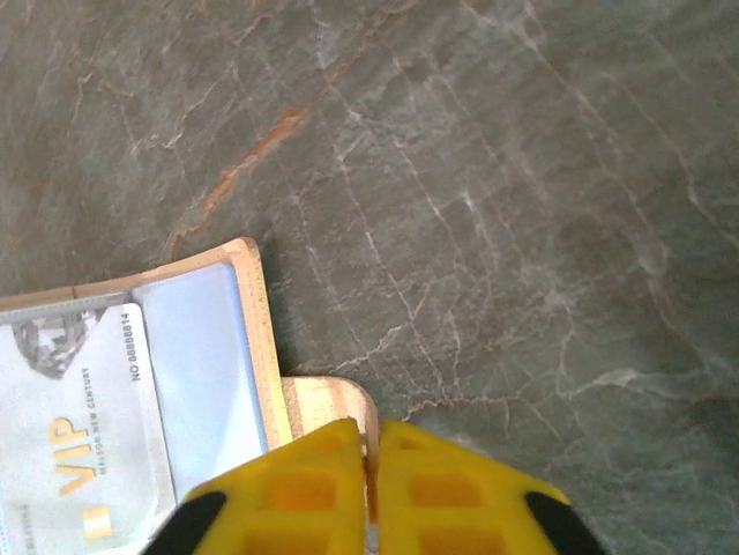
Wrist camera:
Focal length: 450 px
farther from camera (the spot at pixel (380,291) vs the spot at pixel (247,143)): The spot at pixel (247,143).
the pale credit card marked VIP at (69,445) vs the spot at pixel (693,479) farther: The pale credit card marked VIP at (69,445).
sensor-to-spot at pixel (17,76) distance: 23.2 cm.
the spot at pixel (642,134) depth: 7.6 cm.
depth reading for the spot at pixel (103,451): 14.9 cm.
